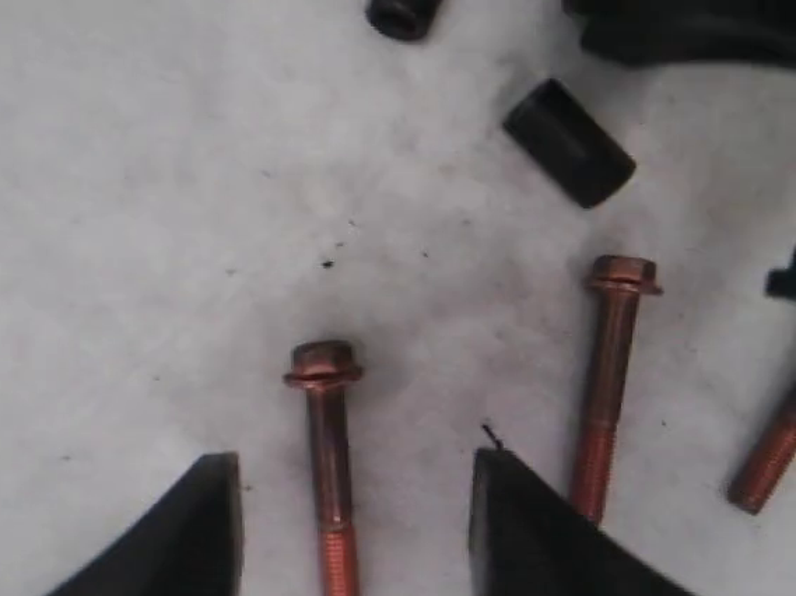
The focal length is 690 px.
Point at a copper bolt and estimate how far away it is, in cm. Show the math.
Position in the image: (325, 370)
Edges: (321, 584), (323, 341)
Apparent span = √((323 − 321)² + (584 − 341)²) = 243 px
True span ≈ 6.3 cm
Distance from the camera = focal length × true span / apparent span = 690 × 6.3 / 243 = 17.9 cm
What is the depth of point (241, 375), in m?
0.183
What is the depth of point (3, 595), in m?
0.171
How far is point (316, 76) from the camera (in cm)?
19.0
